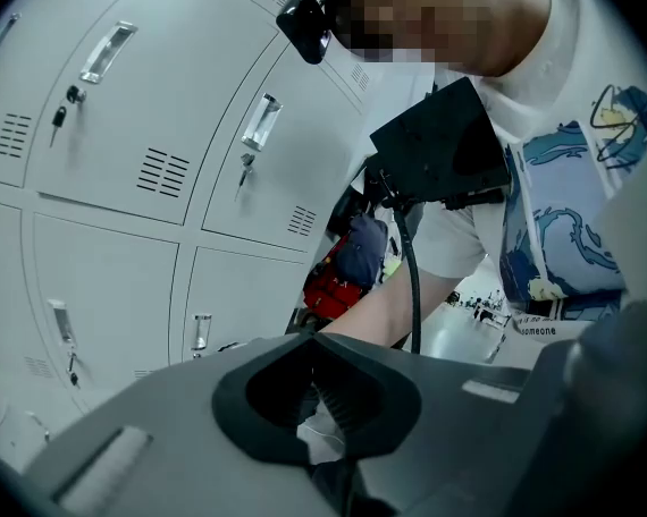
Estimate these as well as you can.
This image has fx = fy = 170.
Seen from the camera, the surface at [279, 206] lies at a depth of 12.8 inches.
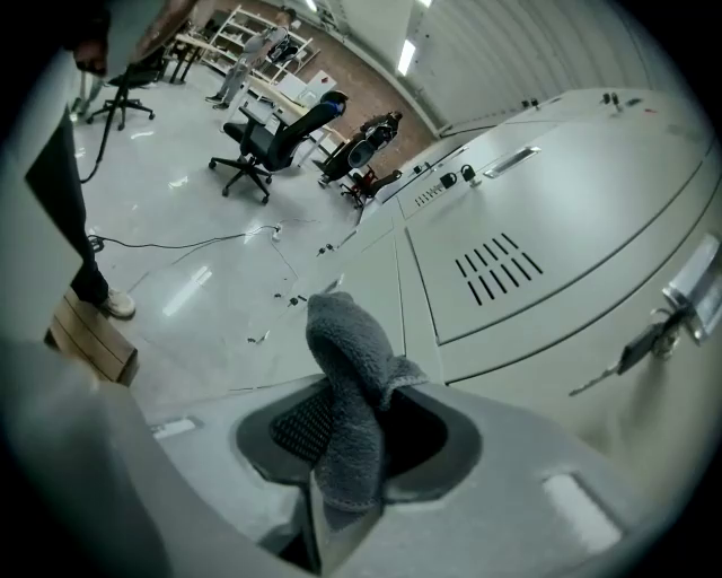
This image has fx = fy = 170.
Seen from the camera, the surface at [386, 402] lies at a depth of 2.9 inches.
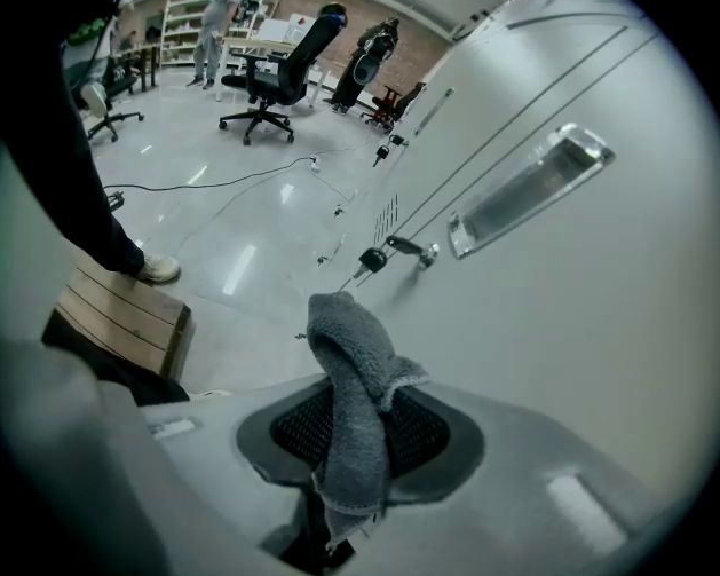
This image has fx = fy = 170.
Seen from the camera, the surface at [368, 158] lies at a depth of 62.5 inches.
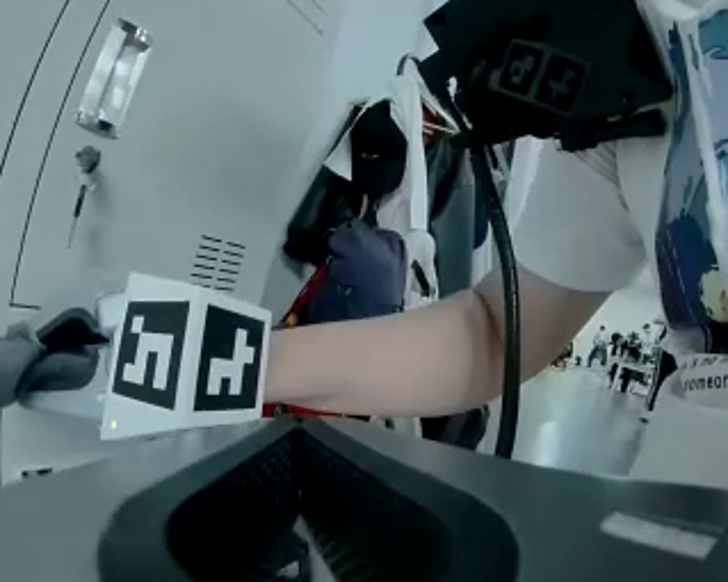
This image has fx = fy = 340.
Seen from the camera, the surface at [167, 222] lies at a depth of 11.5 inches.
